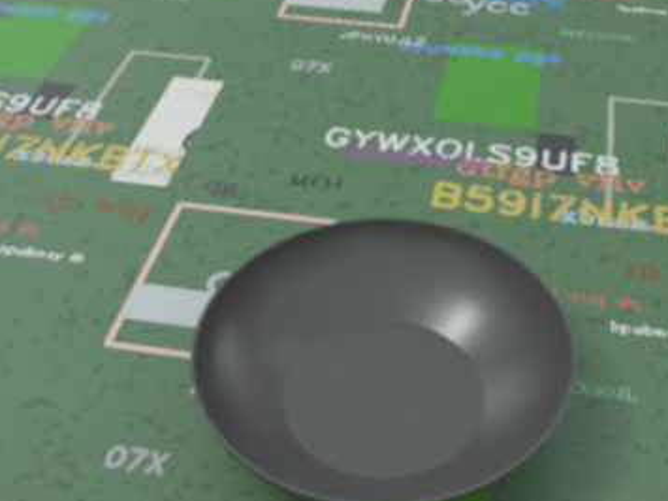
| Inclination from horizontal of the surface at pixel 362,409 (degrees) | 0 deg |
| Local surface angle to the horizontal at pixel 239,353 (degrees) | 40 deg |
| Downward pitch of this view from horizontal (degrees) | 42 deg |
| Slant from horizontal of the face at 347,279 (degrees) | 38 deg |
